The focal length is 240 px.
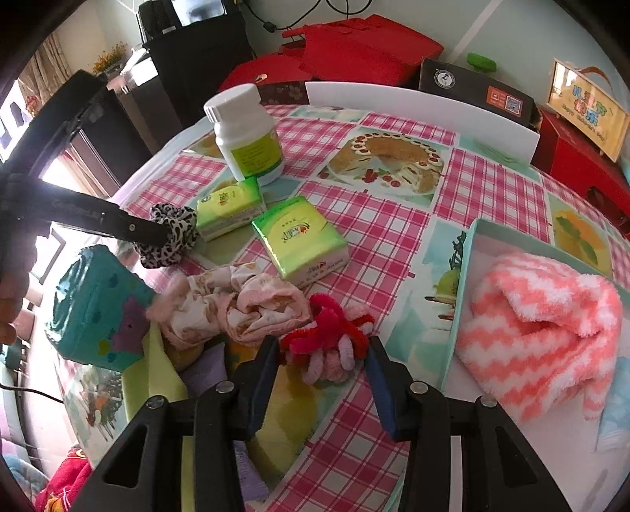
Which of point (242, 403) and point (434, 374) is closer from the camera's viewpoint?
point (242, 403)

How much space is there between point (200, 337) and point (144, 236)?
9.1 cm

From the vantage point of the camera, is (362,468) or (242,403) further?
(362,468)

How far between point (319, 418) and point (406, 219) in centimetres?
15.5

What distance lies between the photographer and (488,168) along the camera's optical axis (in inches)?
7.72

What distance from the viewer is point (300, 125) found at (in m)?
0.28

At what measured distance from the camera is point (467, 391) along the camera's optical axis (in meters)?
0.11

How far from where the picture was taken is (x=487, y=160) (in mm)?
202

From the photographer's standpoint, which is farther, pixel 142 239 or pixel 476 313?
pixel 142 239

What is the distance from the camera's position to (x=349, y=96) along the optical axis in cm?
32.3

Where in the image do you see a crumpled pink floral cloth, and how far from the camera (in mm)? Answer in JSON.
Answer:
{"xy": [244, 303], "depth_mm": 130}

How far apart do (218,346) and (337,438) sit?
0.09 meters

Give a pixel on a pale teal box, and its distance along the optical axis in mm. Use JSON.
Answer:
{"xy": [463, 276], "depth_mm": 119}

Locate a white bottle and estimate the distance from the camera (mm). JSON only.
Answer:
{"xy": [248, 134], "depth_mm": 178}

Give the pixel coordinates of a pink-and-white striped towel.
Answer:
(540, 315)

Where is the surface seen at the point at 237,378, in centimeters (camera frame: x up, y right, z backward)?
(-3.8, -3.1, -8.3)

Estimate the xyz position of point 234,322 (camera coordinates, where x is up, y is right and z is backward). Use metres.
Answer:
(-0.025, -0.047, -0.125)

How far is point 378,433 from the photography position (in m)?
0.11

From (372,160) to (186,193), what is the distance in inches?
8.70

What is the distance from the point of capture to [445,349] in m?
0.13

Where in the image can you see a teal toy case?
(95,311)

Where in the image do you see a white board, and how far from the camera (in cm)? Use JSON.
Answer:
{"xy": [425, 106], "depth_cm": 26.7}

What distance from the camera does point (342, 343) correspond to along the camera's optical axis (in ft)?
0.36
